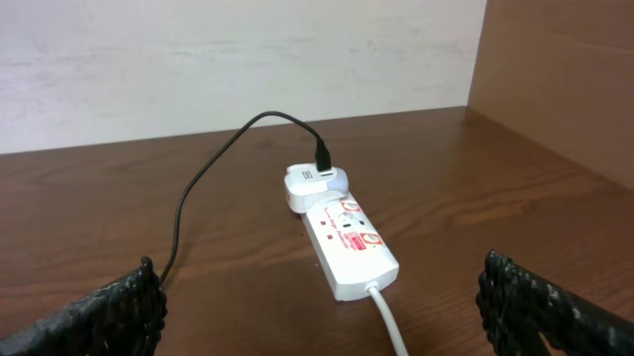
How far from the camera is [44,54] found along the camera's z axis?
1.539 ft

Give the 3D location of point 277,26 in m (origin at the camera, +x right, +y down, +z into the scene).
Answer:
(-0.060, -0.249, 0.530)

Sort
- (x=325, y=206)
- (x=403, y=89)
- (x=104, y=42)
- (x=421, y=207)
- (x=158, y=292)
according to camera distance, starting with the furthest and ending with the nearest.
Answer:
(x=403, y=89)
(x=104, y=42)
(x=421, y=207)
(x=325, y=206)
(x=158, y=292)

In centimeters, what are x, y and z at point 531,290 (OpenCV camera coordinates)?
(5.0, 2.6, 7.3)

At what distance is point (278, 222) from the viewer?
1.223ft

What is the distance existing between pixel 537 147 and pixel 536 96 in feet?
0.281

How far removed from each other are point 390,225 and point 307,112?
0.327 m

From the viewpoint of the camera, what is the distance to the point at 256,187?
436 millimetres

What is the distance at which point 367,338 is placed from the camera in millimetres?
254

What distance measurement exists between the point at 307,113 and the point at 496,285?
1.851 ft

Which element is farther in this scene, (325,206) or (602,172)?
(602,172)

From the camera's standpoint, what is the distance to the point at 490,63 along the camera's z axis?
61.6cm

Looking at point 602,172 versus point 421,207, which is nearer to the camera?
point 421,207

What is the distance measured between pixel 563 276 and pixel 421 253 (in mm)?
133

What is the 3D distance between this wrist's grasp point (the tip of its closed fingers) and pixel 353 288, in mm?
196

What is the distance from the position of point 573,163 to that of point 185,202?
1.865 feet

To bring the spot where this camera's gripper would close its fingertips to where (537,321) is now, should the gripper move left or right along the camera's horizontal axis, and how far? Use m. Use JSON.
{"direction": "right", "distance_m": 0.048}

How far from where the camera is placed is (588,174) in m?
0.461

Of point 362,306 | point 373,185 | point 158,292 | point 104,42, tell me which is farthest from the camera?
point 104,42

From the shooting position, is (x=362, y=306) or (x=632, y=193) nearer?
(x=362, y=306)

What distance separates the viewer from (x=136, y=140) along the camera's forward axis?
562 mm

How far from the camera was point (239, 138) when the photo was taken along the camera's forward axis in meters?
0.564

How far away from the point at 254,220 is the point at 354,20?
39.4 centimetres

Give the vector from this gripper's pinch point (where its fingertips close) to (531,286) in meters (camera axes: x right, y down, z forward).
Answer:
(0.050, -0.010, -0.022)

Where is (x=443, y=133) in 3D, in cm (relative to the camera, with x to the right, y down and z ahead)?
(23.6, -8.0, 58.6)

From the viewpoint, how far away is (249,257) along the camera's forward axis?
32.8 centimetres

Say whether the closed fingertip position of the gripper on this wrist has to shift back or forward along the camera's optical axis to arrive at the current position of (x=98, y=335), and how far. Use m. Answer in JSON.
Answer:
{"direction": "back", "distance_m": 0.024}
